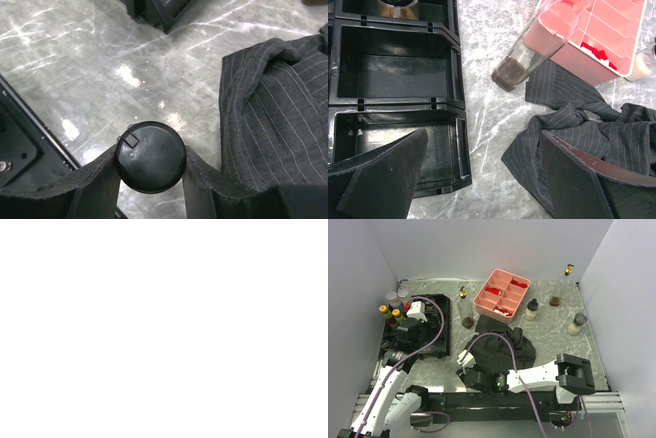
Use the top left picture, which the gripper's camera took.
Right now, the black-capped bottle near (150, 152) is 0.018 m from the gripper tips.
